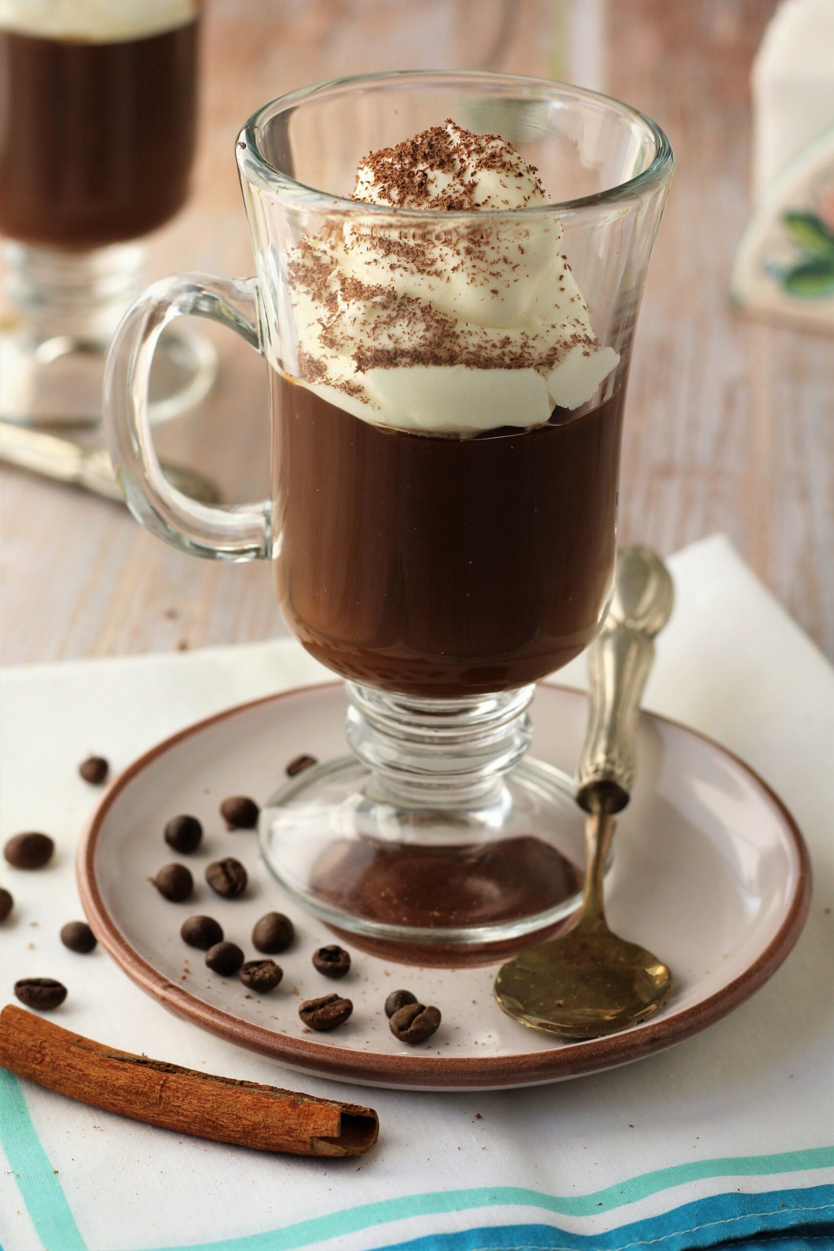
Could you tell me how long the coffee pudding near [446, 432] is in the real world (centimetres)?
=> My estimate is 9.7 centimetres.
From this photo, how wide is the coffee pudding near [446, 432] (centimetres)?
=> The coffee pudding near [446, 432]: about 5.8 centimetres.
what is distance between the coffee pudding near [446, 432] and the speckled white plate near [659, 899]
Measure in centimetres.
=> Best guess: 10.3 centimetres.
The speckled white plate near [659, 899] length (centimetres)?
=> My estimate is 13.3 centimetres.
